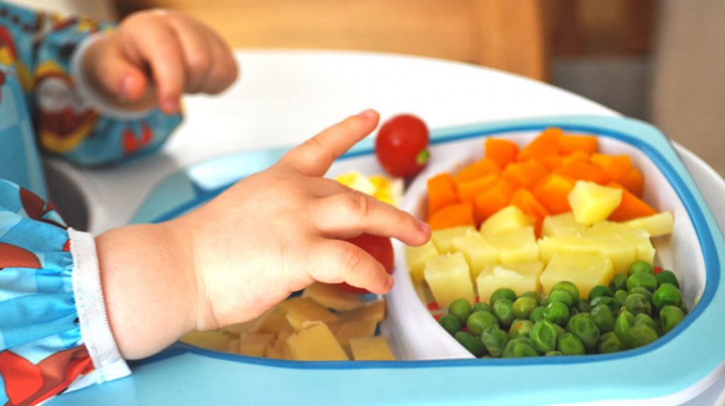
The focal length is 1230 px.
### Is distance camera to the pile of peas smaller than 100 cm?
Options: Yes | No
Yes

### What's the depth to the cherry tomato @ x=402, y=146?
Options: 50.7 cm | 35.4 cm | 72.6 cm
50.7 cm

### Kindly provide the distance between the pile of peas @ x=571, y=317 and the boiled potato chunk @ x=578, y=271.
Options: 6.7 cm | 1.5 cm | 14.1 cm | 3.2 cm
3.2 cm

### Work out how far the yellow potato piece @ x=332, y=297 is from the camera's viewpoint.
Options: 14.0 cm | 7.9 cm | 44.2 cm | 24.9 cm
44.2 cm

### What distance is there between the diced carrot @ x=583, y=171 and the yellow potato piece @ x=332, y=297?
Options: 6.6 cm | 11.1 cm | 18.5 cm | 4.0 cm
11.1 cm

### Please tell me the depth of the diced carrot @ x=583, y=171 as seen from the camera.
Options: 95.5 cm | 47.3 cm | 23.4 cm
47.3 cm

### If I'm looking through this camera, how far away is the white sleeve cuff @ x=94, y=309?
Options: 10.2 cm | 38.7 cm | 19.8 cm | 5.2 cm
38.7 cm

